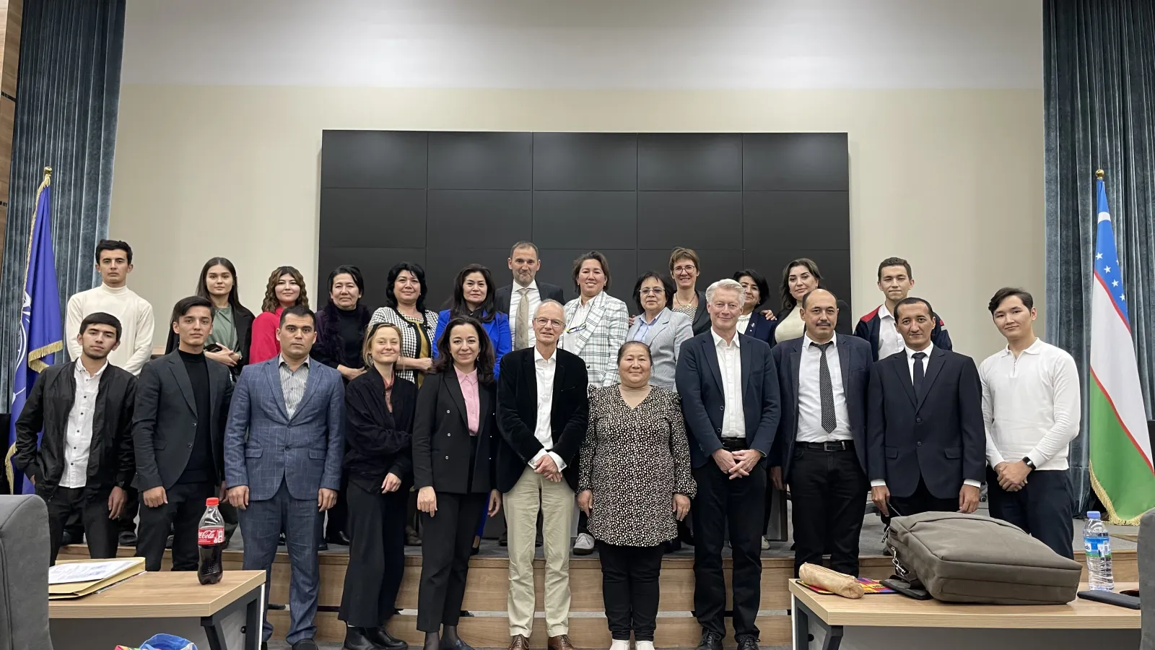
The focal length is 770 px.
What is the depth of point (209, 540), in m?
2.469
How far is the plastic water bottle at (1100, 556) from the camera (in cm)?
262.1
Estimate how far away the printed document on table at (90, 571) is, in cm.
243.0
